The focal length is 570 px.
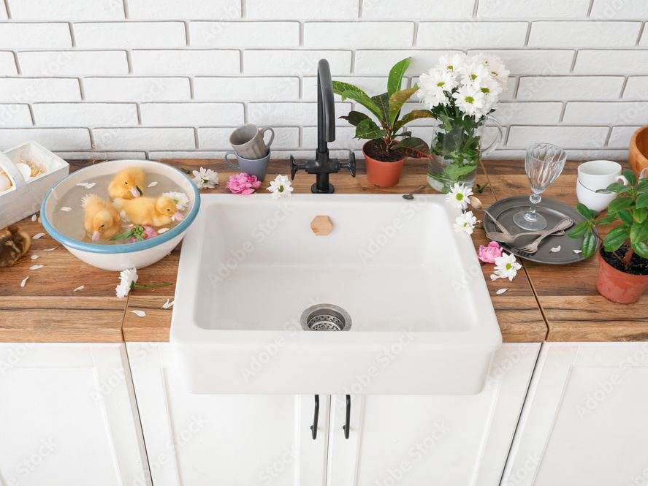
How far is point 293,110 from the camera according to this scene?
1478mm

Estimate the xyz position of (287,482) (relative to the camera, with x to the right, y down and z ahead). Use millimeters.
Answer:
(-86, 565, 1353)

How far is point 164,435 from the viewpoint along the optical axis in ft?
4.09

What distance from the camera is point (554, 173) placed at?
4.14 feet

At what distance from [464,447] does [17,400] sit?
969 millimetres

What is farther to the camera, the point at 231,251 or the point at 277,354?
the point at 231,251

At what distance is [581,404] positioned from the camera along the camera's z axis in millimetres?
1227

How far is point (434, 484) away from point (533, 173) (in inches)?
30.1

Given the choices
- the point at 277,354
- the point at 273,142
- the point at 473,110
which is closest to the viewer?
the point at 277,354

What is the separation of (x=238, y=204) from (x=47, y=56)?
1.91ft

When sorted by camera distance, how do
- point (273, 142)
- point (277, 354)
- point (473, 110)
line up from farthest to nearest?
point (273, 142) > point (473, 110) > point (277, 354)

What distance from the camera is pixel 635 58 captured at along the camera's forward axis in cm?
145

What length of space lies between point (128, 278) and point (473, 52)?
0.96 metres

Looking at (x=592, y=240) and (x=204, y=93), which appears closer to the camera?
(x=592, y=240)

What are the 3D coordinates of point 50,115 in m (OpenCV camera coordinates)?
(-0.70, -0.32, 1.46)

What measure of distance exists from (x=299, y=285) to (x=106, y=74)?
701mm

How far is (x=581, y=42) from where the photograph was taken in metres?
1.42

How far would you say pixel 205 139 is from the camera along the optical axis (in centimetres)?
152

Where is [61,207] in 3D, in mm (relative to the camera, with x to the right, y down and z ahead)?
(-552, -74, 1201)

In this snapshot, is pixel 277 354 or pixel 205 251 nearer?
pixel 277 354

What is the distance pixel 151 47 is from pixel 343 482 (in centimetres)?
113

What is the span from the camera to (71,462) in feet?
4.24

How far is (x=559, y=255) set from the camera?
1240mm
